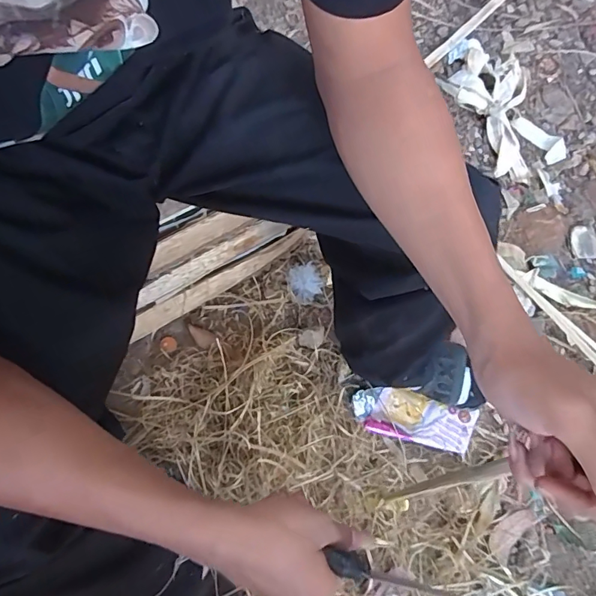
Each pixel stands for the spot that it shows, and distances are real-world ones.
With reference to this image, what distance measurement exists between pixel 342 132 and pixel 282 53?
0.126m

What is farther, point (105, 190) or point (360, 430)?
point (360, 430)

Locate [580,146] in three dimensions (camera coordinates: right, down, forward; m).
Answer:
(0.619, -0.331, 0.980)

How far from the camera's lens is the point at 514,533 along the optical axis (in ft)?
2.393

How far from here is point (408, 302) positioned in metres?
0.434

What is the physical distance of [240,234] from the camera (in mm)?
642

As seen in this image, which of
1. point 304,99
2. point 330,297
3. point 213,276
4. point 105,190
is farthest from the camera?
point 330,297

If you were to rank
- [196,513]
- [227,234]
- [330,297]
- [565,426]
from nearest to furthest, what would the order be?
[565,426] < [196,513] < [227,234] < [330,297]

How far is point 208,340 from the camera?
0.793m

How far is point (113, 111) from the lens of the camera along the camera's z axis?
0.394 metres

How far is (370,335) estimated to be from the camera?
0.569 meters

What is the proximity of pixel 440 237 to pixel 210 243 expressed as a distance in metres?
0.374

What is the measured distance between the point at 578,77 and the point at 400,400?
87.4cm

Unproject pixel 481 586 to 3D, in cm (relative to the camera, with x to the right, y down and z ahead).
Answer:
(29.0, 45.5, 70.8)

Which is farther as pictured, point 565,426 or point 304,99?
point 304,99

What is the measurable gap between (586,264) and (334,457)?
64.1cm

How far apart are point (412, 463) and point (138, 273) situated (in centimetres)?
57.4

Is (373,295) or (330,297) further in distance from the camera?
(330,297)

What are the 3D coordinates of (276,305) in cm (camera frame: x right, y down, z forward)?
(-4.0, 1.4, 82.2)

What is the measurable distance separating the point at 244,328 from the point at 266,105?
0.485m

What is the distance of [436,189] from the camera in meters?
0.300

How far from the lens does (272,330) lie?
82.3 cm

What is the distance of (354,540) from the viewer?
0.369 m
